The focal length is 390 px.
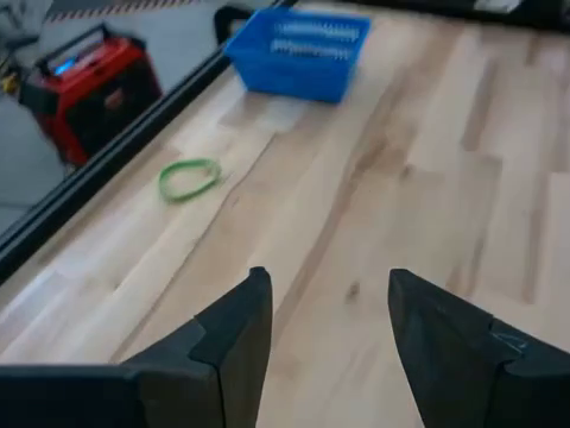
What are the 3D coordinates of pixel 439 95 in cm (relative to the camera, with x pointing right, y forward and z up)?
(18.3, 44.8, 14.0)

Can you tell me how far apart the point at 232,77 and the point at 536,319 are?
1.410ft

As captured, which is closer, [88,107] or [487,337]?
[487,337]

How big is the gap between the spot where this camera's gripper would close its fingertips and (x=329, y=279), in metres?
0.20

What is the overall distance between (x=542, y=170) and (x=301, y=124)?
0.25 meters

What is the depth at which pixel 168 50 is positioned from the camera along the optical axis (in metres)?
2.29

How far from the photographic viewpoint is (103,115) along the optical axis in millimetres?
1574

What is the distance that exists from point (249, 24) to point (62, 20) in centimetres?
287.7

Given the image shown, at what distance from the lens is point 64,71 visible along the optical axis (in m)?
1.45

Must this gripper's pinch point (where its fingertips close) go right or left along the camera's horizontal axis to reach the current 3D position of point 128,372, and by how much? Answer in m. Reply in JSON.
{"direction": "left", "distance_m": 0.028}

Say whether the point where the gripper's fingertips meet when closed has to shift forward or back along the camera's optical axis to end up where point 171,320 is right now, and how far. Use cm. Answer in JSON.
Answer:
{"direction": "forward", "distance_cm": 19.1}

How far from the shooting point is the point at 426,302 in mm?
81

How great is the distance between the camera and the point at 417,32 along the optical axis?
0.54 metres

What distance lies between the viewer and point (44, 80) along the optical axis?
1.42 metres

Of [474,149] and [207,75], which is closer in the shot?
[474,149]

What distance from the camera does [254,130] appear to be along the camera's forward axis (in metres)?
0.44

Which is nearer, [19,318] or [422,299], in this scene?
[422,299]

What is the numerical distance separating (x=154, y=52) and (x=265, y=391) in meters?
2.41

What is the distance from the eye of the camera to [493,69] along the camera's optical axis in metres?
0.47

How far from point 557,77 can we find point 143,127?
1.614 feet

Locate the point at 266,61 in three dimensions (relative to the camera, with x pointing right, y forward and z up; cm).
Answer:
(-2.0, 43.1, 17.0)

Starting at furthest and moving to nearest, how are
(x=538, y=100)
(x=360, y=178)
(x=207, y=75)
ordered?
(x=207, y=75) → (x=538, y=100) → (x=360, y=178)

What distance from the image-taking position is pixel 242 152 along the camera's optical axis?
414mm

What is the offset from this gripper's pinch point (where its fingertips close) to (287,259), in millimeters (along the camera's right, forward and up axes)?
(-11, 216, -18)

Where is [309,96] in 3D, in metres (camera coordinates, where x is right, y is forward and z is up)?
(0.029, 0.457, 0.139)

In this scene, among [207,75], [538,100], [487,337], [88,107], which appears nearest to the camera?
[487,337]

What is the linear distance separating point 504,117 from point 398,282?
401 mm
